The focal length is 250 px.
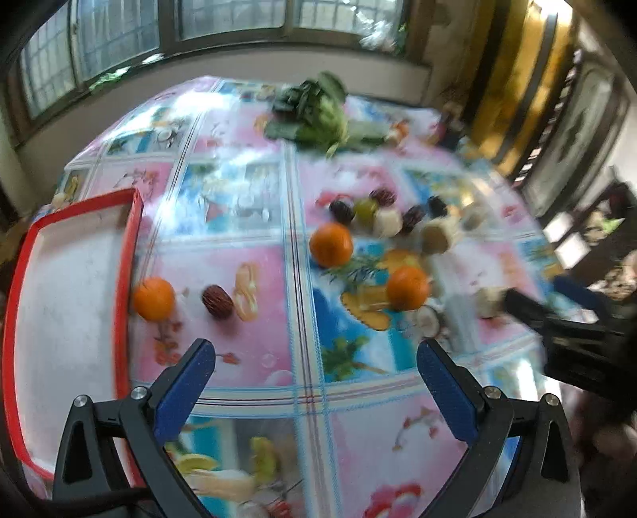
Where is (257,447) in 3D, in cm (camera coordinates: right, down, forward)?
(-3.7, 11.4, 12.4)

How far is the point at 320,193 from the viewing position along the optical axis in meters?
0.255

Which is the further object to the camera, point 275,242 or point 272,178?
point 272,178

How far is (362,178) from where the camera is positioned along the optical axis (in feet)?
0.920

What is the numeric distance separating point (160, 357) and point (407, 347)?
0.613 feet

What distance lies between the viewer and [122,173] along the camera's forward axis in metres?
0.227

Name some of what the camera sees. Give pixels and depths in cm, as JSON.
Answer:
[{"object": "printed tablecloth", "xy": [254, 350], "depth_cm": 16.1}, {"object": "red tray", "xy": [123, 279], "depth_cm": 14.8}]

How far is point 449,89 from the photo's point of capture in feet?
3.040

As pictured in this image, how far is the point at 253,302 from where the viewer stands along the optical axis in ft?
0.594

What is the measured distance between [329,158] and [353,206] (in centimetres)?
11.0

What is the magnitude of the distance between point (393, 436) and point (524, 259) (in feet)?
0.914

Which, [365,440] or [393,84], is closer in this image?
[365,440]

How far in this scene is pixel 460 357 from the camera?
0.168 metres

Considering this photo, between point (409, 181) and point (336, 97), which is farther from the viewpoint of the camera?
point (336, 97)

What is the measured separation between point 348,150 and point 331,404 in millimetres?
311

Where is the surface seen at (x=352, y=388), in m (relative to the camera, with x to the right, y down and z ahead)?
(0.025, 0.081, 0.153)

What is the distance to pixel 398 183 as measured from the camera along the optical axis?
0.283 m

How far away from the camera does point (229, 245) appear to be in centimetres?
20.8
